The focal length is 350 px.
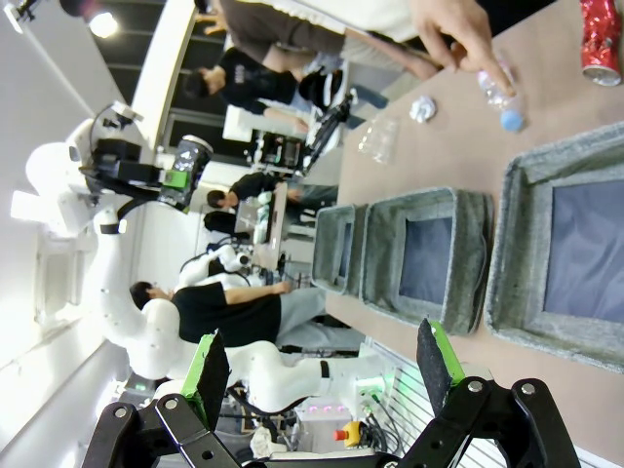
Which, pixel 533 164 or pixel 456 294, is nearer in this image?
pixel 533 164

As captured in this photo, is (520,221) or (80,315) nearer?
(520,221)

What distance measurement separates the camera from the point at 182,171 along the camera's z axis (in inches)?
19.61

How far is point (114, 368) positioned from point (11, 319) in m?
2.776

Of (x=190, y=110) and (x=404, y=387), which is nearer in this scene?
(x=404, y=387)

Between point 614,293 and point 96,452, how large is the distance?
1.421 ft

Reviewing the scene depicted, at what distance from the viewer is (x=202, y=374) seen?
4.50 inches

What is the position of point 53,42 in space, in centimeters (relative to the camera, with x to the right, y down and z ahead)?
(-181.6, -142.1, 176.7)

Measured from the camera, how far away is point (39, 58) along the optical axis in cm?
166.6

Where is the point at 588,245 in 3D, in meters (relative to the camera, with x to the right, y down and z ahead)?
(0.320, 0.003, 0.320)

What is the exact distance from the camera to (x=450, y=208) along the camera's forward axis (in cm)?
58.8

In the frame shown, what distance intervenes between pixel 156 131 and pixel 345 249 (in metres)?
5.797

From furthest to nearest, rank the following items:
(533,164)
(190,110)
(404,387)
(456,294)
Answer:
(190,110) → (404,387) → (456,294) → (533,164)

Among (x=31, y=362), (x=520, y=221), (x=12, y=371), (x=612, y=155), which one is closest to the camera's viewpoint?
(x=612, y=155)

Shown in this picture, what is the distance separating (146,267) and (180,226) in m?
0.918

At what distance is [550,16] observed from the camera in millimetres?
365

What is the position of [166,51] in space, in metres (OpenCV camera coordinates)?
(-2.432, -3.261, 5.156)

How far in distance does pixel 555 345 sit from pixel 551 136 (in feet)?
0.914

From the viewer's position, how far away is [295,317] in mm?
1964

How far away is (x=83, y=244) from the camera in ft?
9.935

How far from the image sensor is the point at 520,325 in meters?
0.384

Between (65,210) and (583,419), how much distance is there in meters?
0.824

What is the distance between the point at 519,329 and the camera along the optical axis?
14.91 inches
